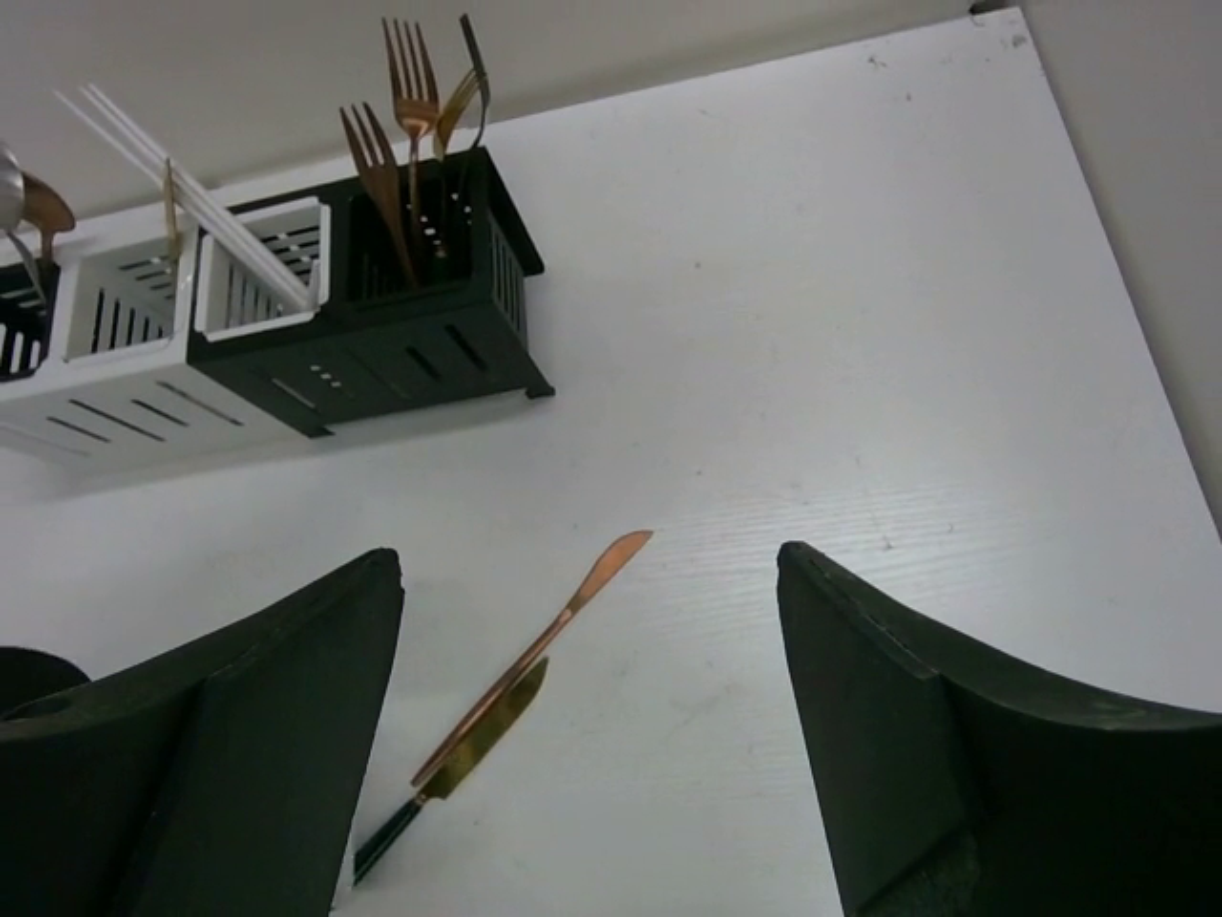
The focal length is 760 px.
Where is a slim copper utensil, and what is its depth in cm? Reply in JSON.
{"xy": [625, 545], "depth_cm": 48.2}
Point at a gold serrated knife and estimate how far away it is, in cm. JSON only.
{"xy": [510, 705], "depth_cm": 46.3}
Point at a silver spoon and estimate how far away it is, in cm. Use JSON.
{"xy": [10, 172], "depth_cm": 42.1}
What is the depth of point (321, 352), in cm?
43.5
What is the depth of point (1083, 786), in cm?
5.2
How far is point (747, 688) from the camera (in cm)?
44.1
